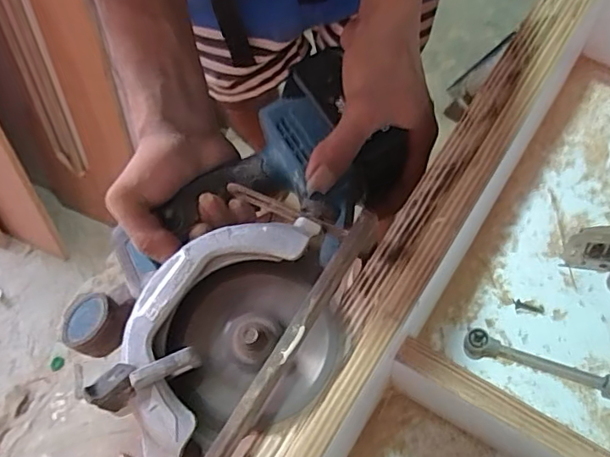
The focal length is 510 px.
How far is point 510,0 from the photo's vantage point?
4.709ft

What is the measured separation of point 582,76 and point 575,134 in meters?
0.08

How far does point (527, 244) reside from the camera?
0.47 metres

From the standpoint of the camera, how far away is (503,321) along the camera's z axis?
1.440ft

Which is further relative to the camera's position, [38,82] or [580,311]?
[38,82]

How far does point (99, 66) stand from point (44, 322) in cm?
74.6

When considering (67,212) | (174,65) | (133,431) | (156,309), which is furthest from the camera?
(67,212)

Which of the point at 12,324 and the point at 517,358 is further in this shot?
the point at 12,324

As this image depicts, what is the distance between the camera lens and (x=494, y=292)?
453 mm

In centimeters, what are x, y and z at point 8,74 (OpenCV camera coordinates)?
(-73.7, -37.7, 141.9)

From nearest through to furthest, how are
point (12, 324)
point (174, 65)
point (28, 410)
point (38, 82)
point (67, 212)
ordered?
point (174, 65)
point (28, 410)
point (38, 82)
point (12, 324)
point (67, 212)

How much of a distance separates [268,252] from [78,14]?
106.4 cm

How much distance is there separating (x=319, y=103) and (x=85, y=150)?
1.18 meters

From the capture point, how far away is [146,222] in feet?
1.21

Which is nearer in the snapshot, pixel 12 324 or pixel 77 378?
pixel 77 378

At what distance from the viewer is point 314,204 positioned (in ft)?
1.04

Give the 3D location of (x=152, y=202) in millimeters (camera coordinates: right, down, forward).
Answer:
(-107, -16, 380)

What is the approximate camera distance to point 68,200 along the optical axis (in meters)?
1.66

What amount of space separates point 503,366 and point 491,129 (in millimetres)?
210

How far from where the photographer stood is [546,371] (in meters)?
0.41

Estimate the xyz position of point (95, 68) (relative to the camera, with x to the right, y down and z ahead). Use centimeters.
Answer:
(-45.5, -34.5, 122.5)

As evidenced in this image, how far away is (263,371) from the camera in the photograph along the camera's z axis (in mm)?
252

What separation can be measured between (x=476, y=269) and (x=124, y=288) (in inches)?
37.42
